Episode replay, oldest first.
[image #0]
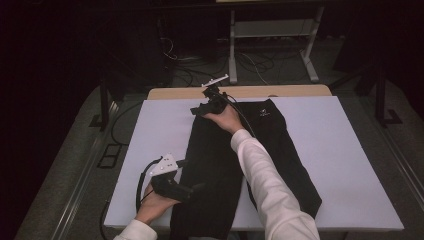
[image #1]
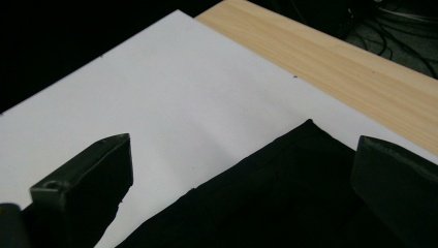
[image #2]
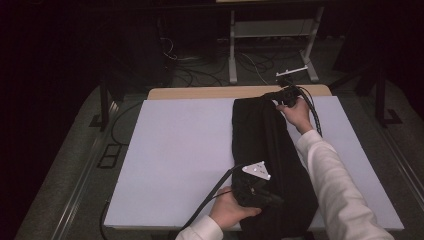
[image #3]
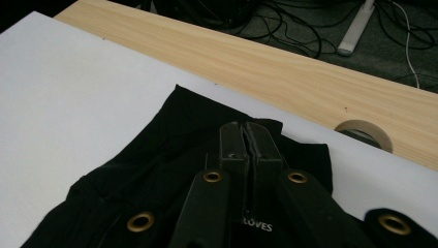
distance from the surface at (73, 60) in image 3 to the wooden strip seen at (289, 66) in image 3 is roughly 291 mm
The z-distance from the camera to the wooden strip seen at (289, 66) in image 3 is 267 mm.
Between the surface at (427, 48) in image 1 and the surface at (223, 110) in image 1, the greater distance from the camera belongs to the surface at (427, 48) in image 1.
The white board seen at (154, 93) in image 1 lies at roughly 232 mm from the camera.
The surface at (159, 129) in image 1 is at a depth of 206 mm.
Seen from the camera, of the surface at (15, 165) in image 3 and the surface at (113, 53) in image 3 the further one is the surface at (113, 53) in image 3.
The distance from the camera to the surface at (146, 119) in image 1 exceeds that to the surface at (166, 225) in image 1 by 70 mm.
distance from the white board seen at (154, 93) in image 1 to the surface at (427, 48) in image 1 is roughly 1400 mm
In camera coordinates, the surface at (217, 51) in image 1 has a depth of 253 mm.
